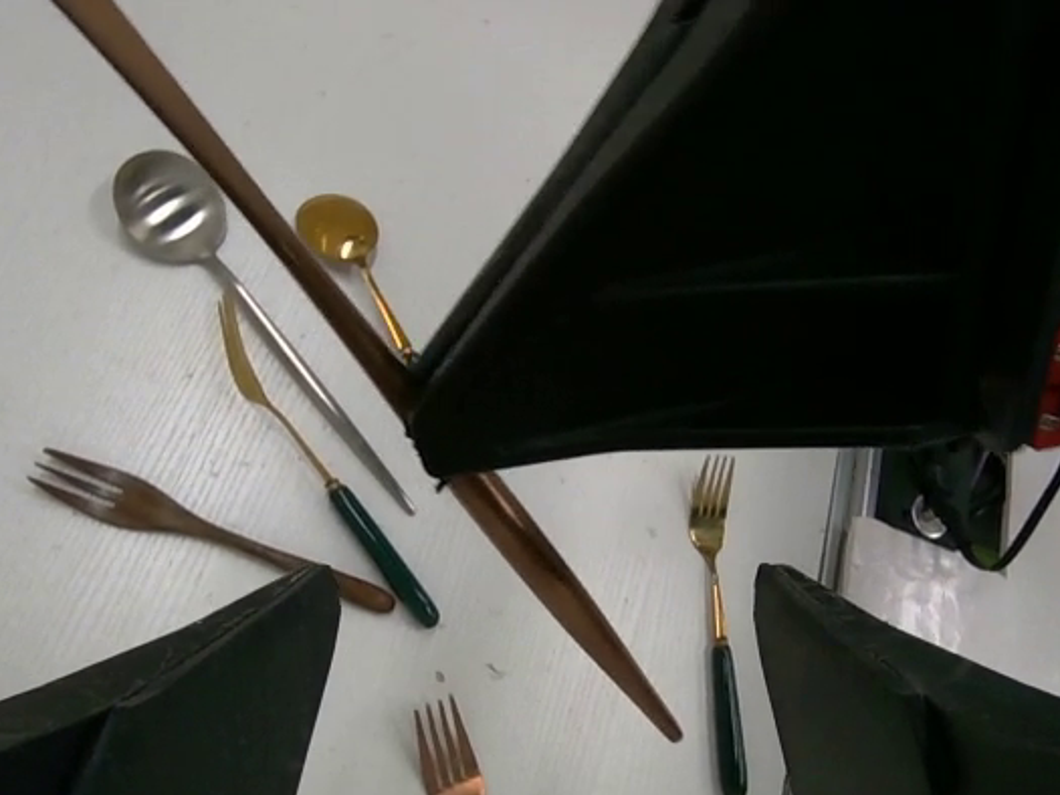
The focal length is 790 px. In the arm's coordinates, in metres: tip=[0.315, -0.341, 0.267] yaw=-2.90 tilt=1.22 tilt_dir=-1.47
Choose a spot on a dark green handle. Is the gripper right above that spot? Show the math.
Dark green handle: at (400, 580)
Spot straight below the gripper: (540, 581)
Gap right in the image ~ 0.009 m (measured in the arm's xy plane; from this camera angle, the point appears left of the landing spot)
Gap up in the image ~ 0.045 m
Image right, in the arm's axes = (cos(yaw), sin(yaw)) = (cos(-2.90), sin(-2.90)) = (-0.971, -0.239)
Image up, in the arm's axes = (-sin(yaw), cos(yaw)) = (0.239, -0.971)
Move = gap right * image right + gap up * image up = 0.009 * (-0.971, -0.239) + 0.045 * (0.239, -0.971) = (0.002, -0.046) m
Target = tip + move = (0.315, -0.341) + (0.002, -0.046) = (0.317, -0.387) m
Length of the move = sqrt(0.002**2 + (-0.046)**2) = 0.046 m
Lined up (within 0.02 m)? 0.046 >= 0.02, so no
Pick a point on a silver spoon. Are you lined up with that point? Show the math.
Silver spoon: at (168, 200)
Spot straight below the gripper: (540, 581)
Gap right in the image ~ -0.114 m
Gap up in the image ~ 0.215 m
Image right, in the arm's axes = (cos(yaw), sin(yaw)) = (cos(-2.90), sin(-2.90)) = (-0.971, -0.239)
Image up, in the arm's axes = (-sin(yaw), cos(yaw)) = (0.239, -0.971)
Move = gap right * image right + gap up * image up = -0.114 * (-0.971, -0.239) + 0.215 * (0.239, -0.971) = (0.162, -0.182) m
Target = tip + move = (0.315, -0.341) + (0.162, -0.182) = (0.477, -0.523) m
Length of the move = sqrt(0.162**2 + (-0.182)**2) = 0.244 m
Lined up (within 0.02 m)? 0.244 >= 0.02, so no
